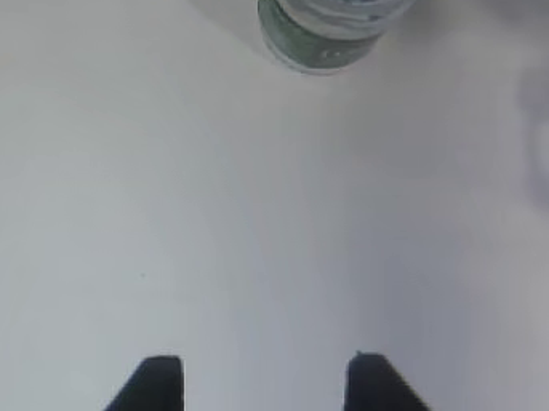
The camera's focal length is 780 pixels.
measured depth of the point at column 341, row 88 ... 39.5 cm
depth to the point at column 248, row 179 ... 39.0 cm
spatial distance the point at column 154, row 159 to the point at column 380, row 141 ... 11.3 cm
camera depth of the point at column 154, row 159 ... 38.7 cm
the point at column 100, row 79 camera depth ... 38.7 cm
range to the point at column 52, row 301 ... 38.1 cm
